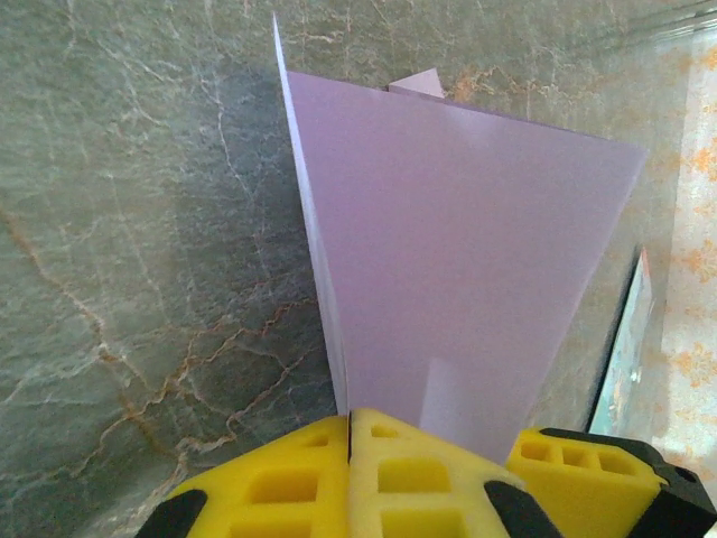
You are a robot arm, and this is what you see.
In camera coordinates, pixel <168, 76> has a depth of 8.6 cm.
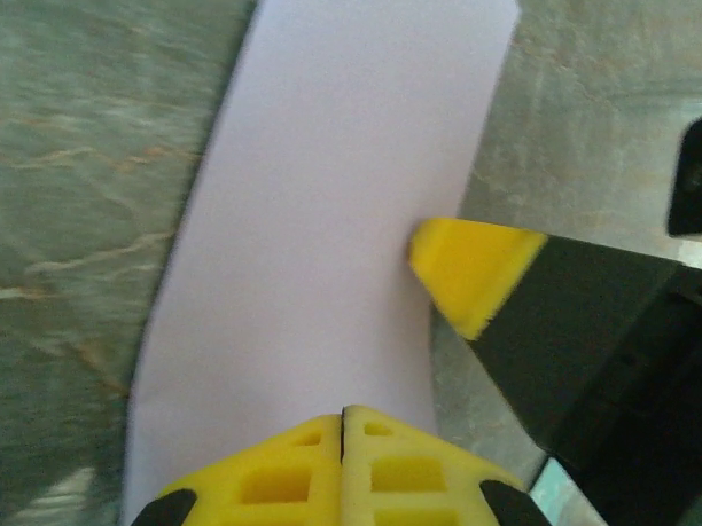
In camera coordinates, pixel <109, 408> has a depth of 8.5 cm.
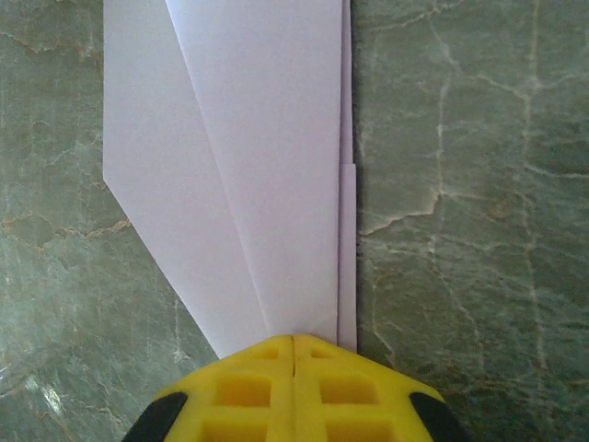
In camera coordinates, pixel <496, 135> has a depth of 6.5 cm.
